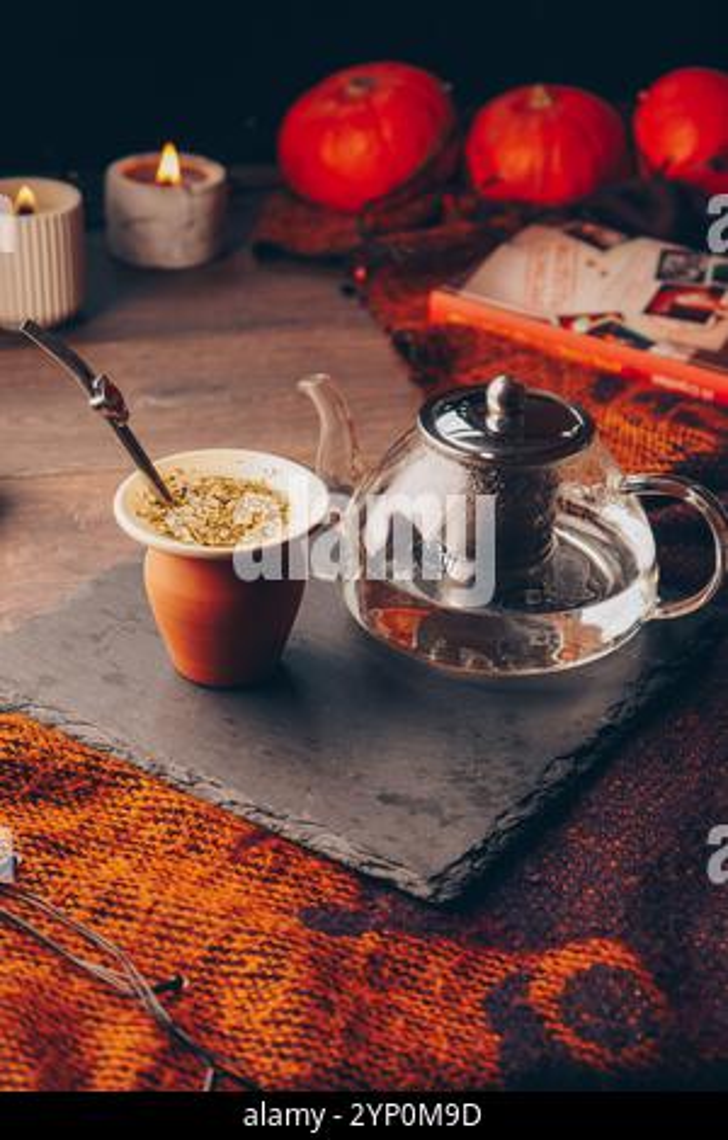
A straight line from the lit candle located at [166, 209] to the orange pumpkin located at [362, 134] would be 0.16 m long.
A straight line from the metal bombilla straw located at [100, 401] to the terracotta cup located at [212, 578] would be 0.09 m long.
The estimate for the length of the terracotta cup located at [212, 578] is 0.10 m.
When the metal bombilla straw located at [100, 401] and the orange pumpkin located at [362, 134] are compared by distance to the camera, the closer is the metal bombilla straw.
